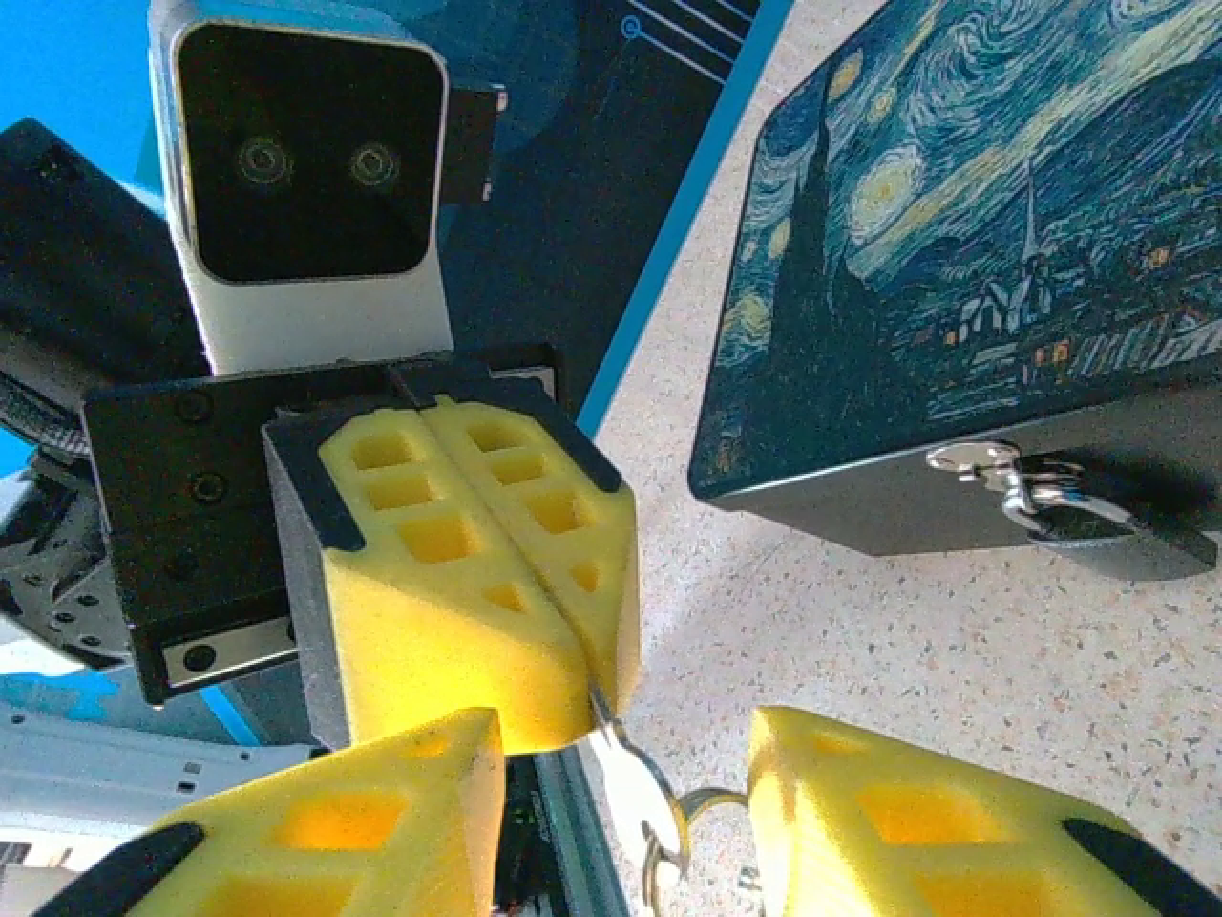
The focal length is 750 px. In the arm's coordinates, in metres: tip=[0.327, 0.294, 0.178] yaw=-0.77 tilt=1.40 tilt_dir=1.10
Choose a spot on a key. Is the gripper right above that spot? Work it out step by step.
Key: at (615, 751)
Spot straight below the gripper: (625, 743)
Error right in the picture ≈ -0.002 m
Error up in the picture ≈ 0.001 m
Picture right, in the arm's axes = (cos(yaw), sin(yaw)) = (cos(-0.77), sin(-0.77)) = (0.718, -0.696)
Picture up, in the arm's axes = (-sin(yaw), cos(yaw)) = (0.696, 0.718)
Move = error right · picture right + error up · picture up = -0.002 · (0.718, -0.696) + 0.001 · (0.696, 0.718) = (-0.001, 0.002) m
Goal = tip + move = (0.327, 0.294) + (-0.001, 0.002) = (0.326, 0.296) m
Distance to move = √((-0.001)² + 0.002²) = 0.002 m
Lined up (within 0.02 m)? 0.002 < 0.02, so yes
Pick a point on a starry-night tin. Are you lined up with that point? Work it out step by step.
Starry-night tin: at (955, 251)
Spot straight below the gripper: (625, 743)
Error right in the picture ≈ 0.037 m
Error up in the picture ≈ 0.132 m
Picture right, in the arm's axes = (cos(yaw), sin(yaw)) = (cos(-0.77), sin(-0.77)) = (0.718, -0.696)
Picture up, in the arm's axes = (-sin(yaw), cos(yaw)) = (0.696, 0.718)
Move = error right · picture right + error up · picture up = 0.037 · (0.718, -0.696) + 0.132 · (0.696, 0.718) = (0.118, 0.069) m
Goal = tip + move = (0.327, 0.294) + (0.118, 0.069) = (0.445, 0.363) m
Distance to move = √(0.118² + 0.069²) = 0.137 m
Lined up (within 0.02 m)? 0.137 ≥ 0.02, so no
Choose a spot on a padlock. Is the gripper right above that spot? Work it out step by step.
Padlock: at (1079, 522)
Spot straight below the gripper: (625, 743)
Error right in the picture ≈ 0.012 m
Error up in the picture ≈ 0.080 m
Picture right, in the arm's axes = (cos(yaw), sin(yaw)) = (cos(-0.77), sin(-0.77)) = (0.718, -0.696)
Picture up, in the arm's axes = (-sin(yaw), cos(yaw)) = (0.696, 0.718)
Move = error right · picture right + error up · picture up = 0.012 · (0.718, -0.696) + 0.080 · (0.696, 0.718) = (0.064, 0.049) m
Goal = tip + move = (0.327, 0.294) + (0.064, 0.049) = (0.391, 0.343) m
Distance to move = √(0.064² + 0.049²) = 0.081 m
Lined up (within 0.02 m)? 0.081 ≥ 0.02, so no
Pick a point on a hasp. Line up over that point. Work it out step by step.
Hasp: at (965, 461)
Spot straight below the gripper: (625, 743)
Error right in the picture ≈ 0.010 m
Error up in the picture ≈ 0.084 m
Picture right, in the arm's axes = (cos(yaw), sin(yaw)) = (cos(-0.77), sin(-0.77)) = (0.718, -0.696)
Picture up, in the arm's axes = (-sin(yaw), cos(yaw)) = (0.696, 0.718)
Move = error right · picture right + error up · picture up = 0.010 · (0.718, -0.696) + 0.084 · (0.696, 0.718) = (0.066, 0.053) m
Goal = tip + move = (0.327, 0.294) + (0.066, 0.053) = (0.393, 0.347) m
Distance to move = √(0.066² + 0.053²) = 0.085 m
Lined up already (within 0.02 m)? 0.085 ≥ 0.02, so no
